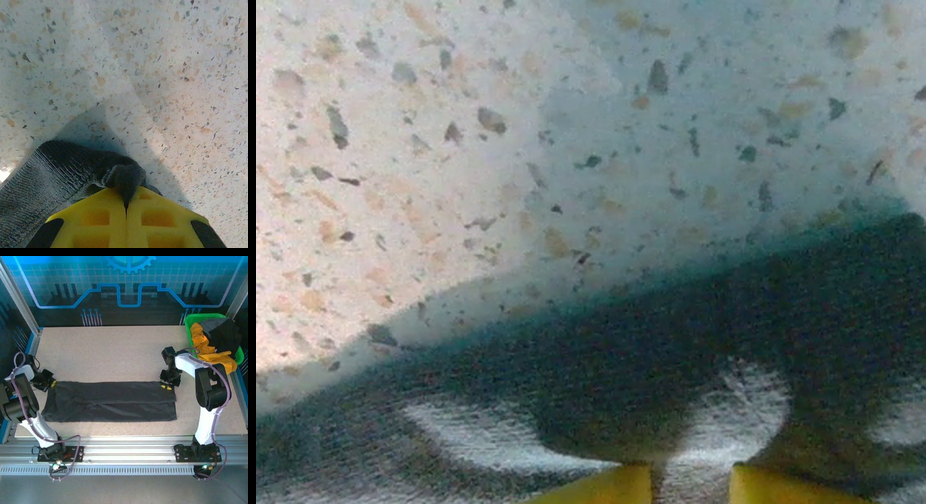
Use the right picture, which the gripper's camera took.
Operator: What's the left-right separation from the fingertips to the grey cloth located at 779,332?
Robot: 0.4 in right
